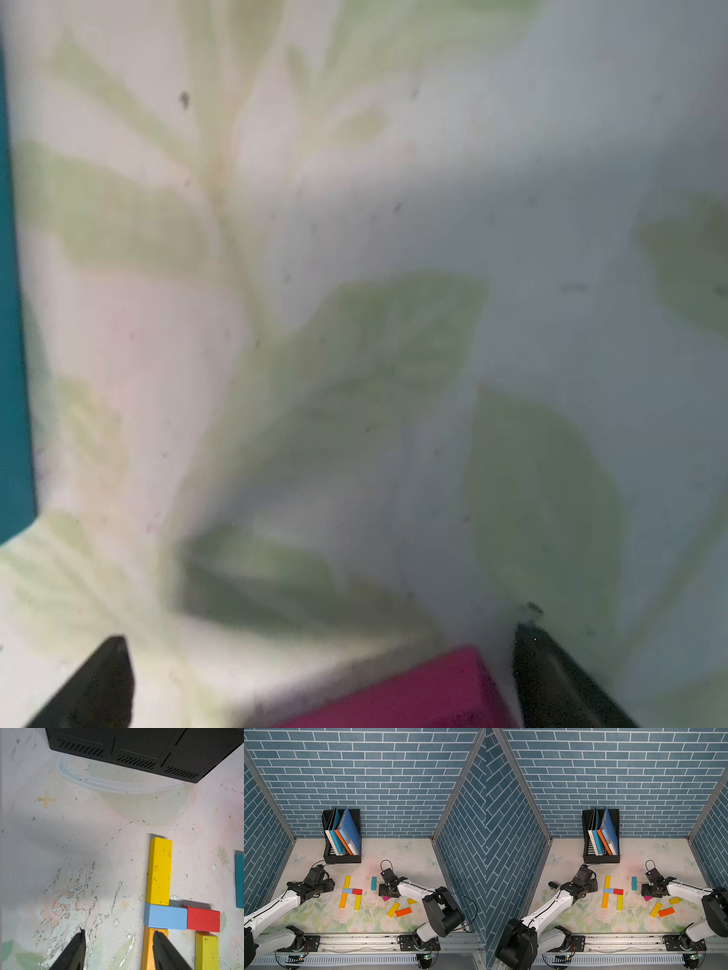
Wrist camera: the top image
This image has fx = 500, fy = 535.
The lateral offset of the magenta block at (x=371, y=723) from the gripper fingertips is 1.2 centimeters right.
